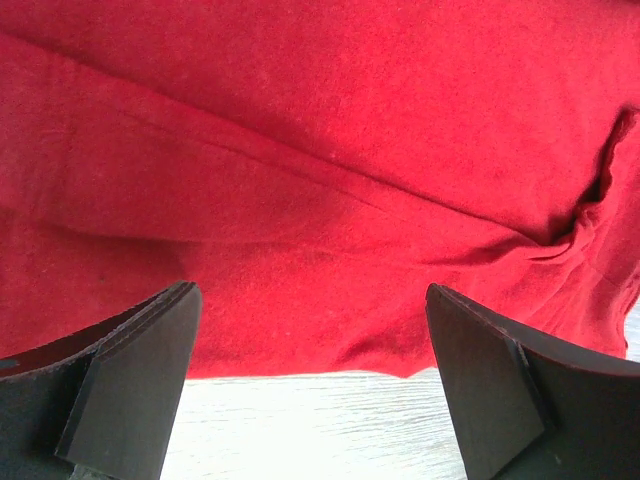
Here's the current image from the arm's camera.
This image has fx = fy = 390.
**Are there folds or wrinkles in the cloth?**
Yes, there are.

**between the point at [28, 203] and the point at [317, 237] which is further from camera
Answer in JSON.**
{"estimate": "point at [317, 237]"}

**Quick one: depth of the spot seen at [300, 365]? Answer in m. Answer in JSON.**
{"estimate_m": 0.207}

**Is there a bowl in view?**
No.

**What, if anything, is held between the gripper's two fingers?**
Nothing is held between the gripper's fingers, which are open.

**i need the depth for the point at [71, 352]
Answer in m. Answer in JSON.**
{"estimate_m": 0.079}

